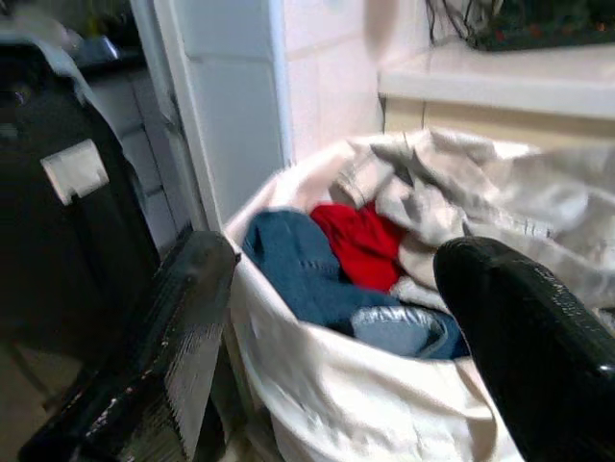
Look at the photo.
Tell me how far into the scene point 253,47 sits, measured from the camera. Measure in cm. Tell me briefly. Looks like 38.2cm.
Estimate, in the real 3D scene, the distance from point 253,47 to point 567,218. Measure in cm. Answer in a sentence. The distance is about 32.4cm.
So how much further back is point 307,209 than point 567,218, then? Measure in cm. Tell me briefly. by 13.6cm
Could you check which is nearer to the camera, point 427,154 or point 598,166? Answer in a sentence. That would be point 598,166.
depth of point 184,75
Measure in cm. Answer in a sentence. Its depth is about 44.5cm.
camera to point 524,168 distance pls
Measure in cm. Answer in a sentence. It's about 40.5cm away.
